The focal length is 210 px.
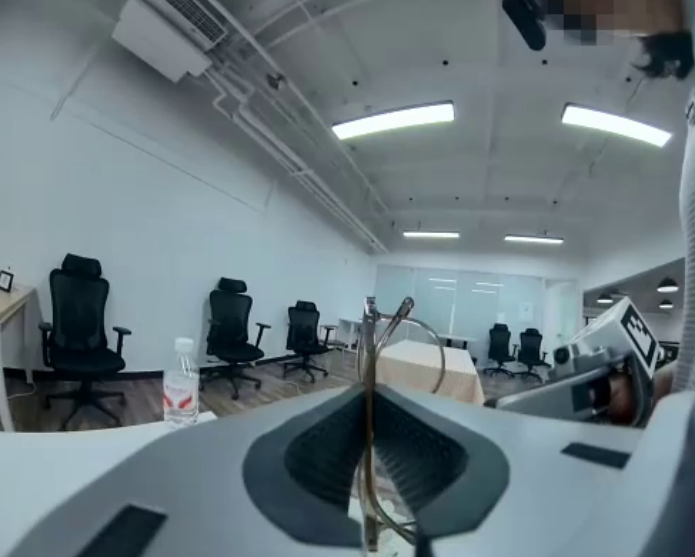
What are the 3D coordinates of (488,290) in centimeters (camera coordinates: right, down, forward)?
(319.4, 28.6, 427.3)

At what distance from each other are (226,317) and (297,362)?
1589 mm

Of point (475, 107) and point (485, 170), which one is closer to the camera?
point (475, 107)

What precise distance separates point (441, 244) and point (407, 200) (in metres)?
1.483

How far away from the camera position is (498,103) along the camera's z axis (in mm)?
1854

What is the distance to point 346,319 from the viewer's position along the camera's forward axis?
4890 millimetres

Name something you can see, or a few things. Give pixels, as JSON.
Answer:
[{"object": "glasses", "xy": [366, 326]}]

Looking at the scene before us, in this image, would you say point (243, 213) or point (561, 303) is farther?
point (561, 303)

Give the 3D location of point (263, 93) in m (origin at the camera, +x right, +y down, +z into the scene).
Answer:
(-0.970, -2.023, 1.867)

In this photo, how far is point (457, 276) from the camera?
15.654ft

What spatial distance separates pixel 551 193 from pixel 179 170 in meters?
5.890

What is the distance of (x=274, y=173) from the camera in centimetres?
289.8

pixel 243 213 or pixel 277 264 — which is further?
pixel 277 264

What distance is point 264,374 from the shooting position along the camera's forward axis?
8.845ft

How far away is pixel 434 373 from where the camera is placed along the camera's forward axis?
1.366 m

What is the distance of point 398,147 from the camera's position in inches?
125.55

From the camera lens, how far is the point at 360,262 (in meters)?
5.454

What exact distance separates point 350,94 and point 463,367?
3284 millimetres
